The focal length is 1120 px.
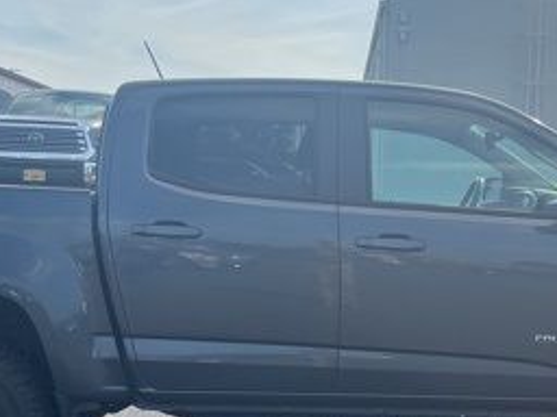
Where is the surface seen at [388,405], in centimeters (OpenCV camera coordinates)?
(47, 85, 477)

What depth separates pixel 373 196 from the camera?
4816 millimetres

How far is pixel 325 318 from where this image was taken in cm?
473

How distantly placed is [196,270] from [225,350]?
37 cm

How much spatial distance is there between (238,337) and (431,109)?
1.32 metres

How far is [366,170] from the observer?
485 cm

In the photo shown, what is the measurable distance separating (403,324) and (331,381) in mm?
395

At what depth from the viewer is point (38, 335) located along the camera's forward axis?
4.83 metres

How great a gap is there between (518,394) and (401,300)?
65 centimetres

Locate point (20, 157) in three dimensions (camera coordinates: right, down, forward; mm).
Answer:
(-3184, -616, 14170)

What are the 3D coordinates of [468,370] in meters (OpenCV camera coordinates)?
(0.81, 0.69, 4.71)

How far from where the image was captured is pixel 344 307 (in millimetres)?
4720

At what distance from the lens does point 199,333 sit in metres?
4.78

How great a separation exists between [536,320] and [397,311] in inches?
23.2

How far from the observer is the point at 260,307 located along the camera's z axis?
4744 millimetres

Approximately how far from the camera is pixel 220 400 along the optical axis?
484 centimetres

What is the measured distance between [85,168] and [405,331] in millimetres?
9548

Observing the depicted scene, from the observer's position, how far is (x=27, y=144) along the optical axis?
14.4 m
